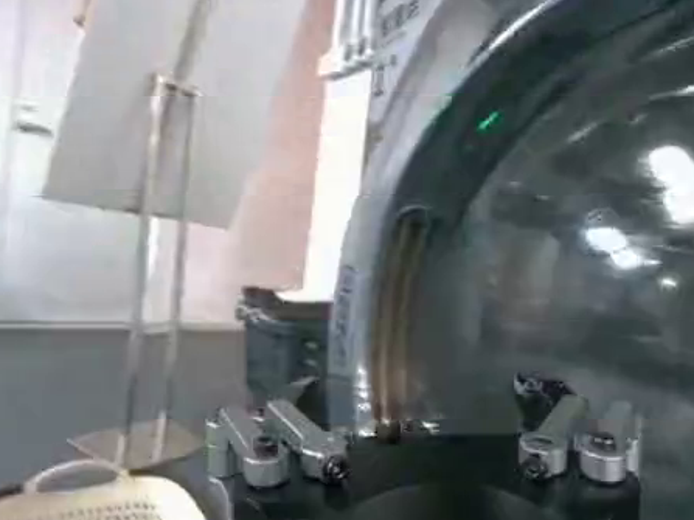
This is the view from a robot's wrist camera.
checking depth order, the spot at pixel <112, 83> or the spot at pixel <202, 201> nearer the camera?
Answer:
spot at pixel <112, 83>
Could you estimate how far the spot at pixel <109, 78> is from the camera in m? Round it. Digits only.
Answer:
1.3
If you stretched a string from the spot at pixel <79, 146> straight to the spot at pixel <109, 78>, how long would it be in m? Round it. Digits only.
Answer:
0.2
How far is it from the spot at pixel <202, 201> over to the spot at pixel <112, 83> in m? Round it. Digits only.
Answer:
0.4
i need the depth for the spot at pixel <73, 190>
In m, please. Round it. Digits only.
Answer:
1.3
Estimate the real-world distance between the spot at pixel <73, 190> and the spot at pixel <199, 159>. In m, please. Round it. Digits only.
Answer:
0.3
How far into the scene is the spot at pixel <199, 159>, counting from the camera in m? Round it. Digits only.
Answer:
1.5
